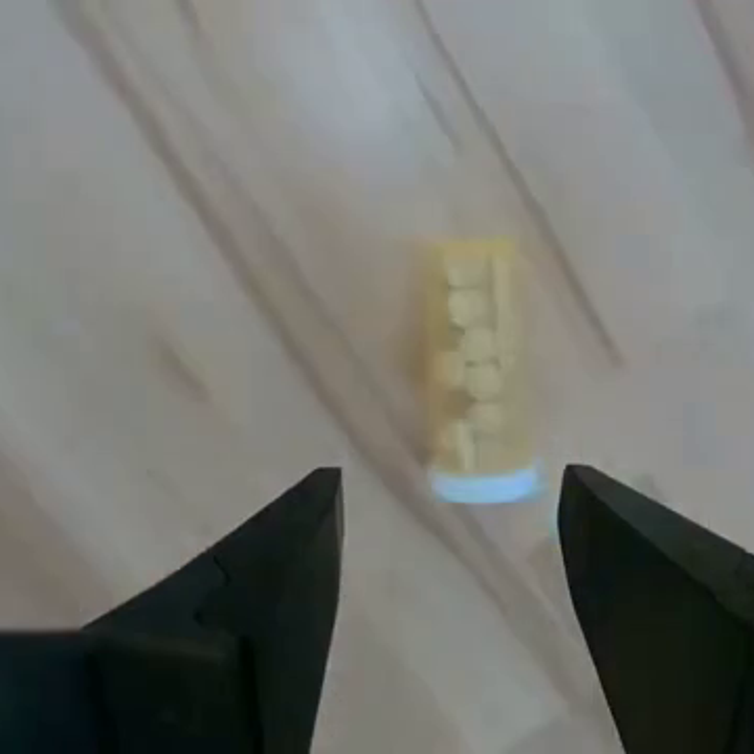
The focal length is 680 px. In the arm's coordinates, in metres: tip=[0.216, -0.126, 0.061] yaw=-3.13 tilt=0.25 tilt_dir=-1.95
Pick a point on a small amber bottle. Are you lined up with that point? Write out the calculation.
Small amber bottle: pixel (476, 378)
Where the gripper would land: (405, 416)
Error right in the picture ≈ 0.018 m
Error up in the picture ≈ 0.010 m
Picture right, in the arm's axes = (cos(yaw), sin(yaw)) = (cos(-3.13), sin(-3.13)) = (-1.000, -0.012)
Picture up, in the arm's axes = (-sin(yaw), cos(yaw)) = (0.012, -1.000)
Move = error right × picture right + error up × picture up = 0.018 × (-1.000, -0.012) + 0.010 × (0.012, -1.000) = (-0.018, -0.010) m
Target = tip + move = (0.216, -0.126) + (-0.018, -0.010) = (0.198, -0.136) m
Length of the move = √((-0.018)² + (-0.010)²) = 0.021 m
Lined up (within 0.02 m)? 0.021 ≥ 0.02, so no
